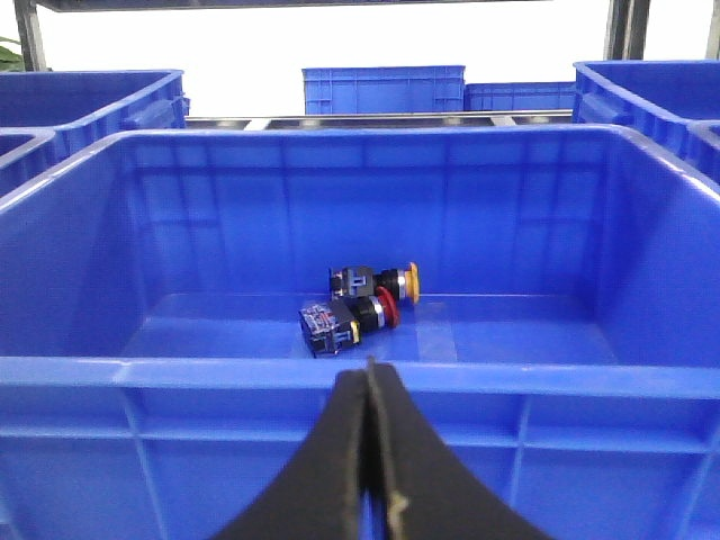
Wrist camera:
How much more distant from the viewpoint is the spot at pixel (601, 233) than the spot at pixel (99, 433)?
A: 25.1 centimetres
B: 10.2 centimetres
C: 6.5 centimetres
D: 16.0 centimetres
A
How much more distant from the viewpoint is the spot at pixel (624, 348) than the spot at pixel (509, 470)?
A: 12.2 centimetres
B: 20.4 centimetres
B
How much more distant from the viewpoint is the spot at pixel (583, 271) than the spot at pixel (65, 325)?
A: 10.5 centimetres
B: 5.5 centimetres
A
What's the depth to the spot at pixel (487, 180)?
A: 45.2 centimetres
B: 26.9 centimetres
A
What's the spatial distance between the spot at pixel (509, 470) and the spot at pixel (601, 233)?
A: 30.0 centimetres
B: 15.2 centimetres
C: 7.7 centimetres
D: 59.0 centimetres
A
